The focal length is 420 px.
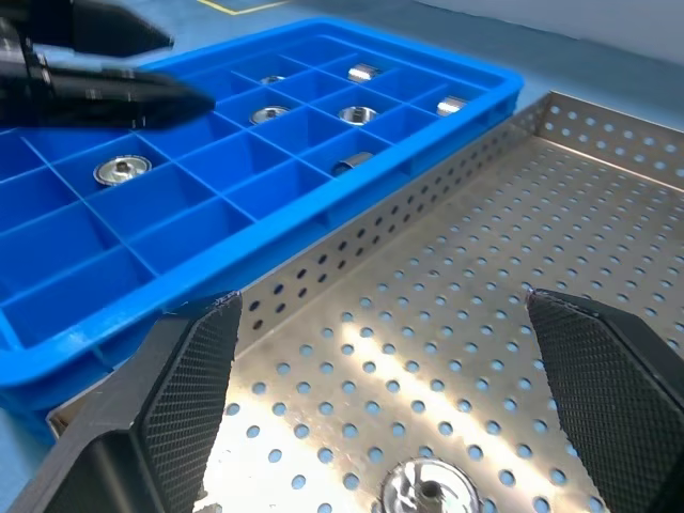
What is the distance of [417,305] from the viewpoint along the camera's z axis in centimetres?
25.3

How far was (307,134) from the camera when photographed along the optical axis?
1.160ft

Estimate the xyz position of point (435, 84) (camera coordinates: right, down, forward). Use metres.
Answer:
(0.092, -0.159, 0.392)

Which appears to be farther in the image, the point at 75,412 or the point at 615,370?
the point at 75,412

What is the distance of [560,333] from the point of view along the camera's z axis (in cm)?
8.8

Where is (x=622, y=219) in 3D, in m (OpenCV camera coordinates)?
(0.216, -0.027, 0.316)

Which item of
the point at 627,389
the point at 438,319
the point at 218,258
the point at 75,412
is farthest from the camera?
the point at 438,319

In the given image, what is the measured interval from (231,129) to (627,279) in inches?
11.77

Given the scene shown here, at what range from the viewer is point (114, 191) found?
9.97 inches

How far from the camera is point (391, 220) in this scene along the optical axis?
27.5 cm

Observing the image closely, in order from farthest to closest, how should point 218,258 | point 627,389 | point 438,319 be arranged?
point 438,319, point 218,258, point 627,389

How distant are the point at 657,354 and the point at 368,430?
15.2 cm

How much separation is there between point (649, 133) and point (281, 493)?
376mm

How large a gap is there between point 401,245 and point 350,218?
0.056m

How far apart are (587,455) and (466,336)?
0.162m

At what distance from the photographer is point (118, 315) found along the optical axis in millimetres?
166

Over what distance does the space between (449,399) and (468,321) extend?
5.2 cm

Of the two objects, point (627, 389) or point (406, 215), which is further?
point (406, 215)

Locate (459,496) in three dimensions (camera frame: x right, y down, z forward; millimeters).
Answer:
(45, 89, 155)

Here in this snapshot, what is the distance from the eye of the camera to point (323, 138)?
34.4 centimetres

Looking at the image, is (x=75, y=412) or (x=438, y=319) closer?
(x=75, y=412)

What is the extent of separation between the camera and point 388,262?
0.276 meters

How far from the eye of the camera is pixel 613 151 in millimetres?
362
